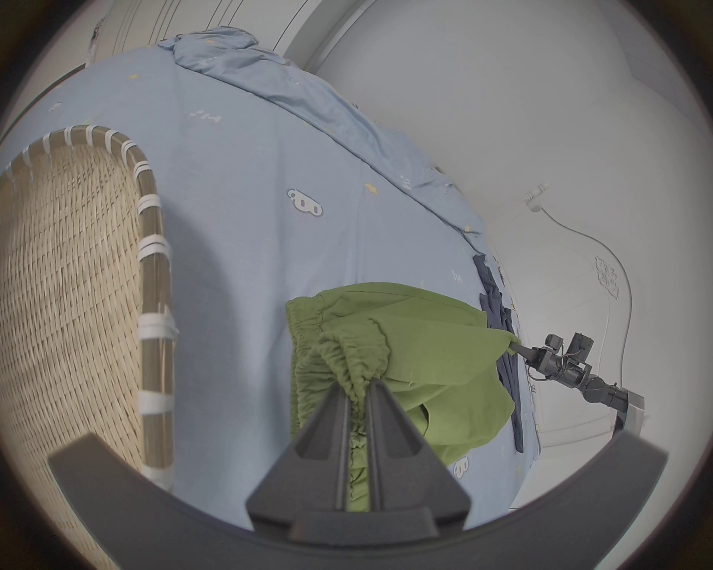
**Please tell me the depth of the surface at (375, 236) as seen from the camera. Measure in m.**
Around 0.30m.

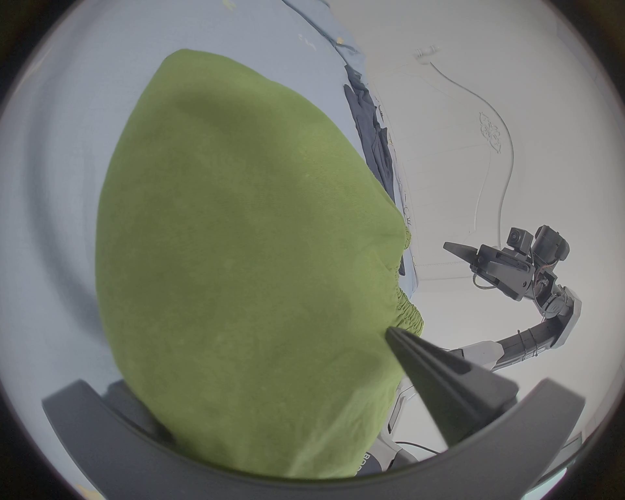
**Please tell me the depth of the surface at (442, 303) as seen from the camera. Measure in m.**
Around 0.68m.

